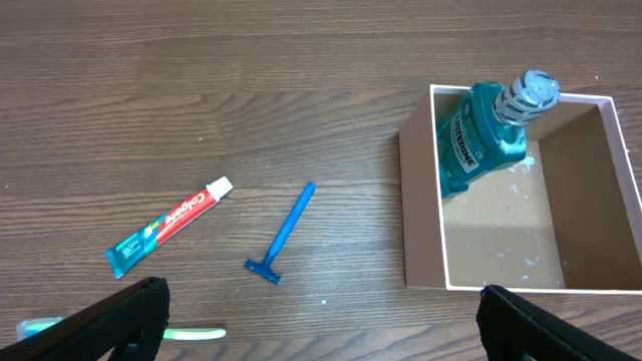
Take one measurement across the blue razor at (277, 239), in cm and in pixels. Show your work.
Physical span ≈ 10.9 cm
Opposite edges: (260, 275), (306, 184)
Span in pixels = sqrt((306 - 260)^2 + (275 - 184)^2) = 102 px
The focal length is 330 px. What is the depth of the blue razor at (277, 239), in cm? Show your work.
Distance from the camera = focal length * physical span / span in pixels = 330 * 10.9 / 102 = 35.3 cm
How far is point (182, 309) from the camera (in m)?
0.330
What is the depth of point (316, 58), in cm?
43.1
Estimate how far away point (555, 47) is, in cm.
46.4
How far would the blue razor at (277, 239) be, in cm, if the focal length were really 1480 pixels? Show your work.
Distance from the camera = focal length * physical span / span in pixels = 1480 * 10.9 / 102 = 158.2 cm
